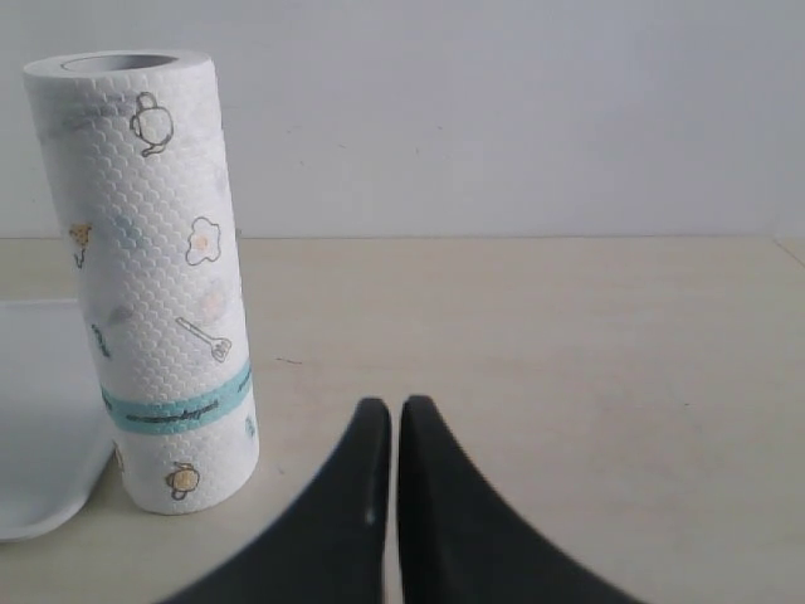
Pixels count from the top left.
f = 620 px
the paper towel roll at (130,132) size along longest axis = 25 centimetres
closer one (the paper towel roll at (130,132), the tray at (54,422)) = The paper towel roll
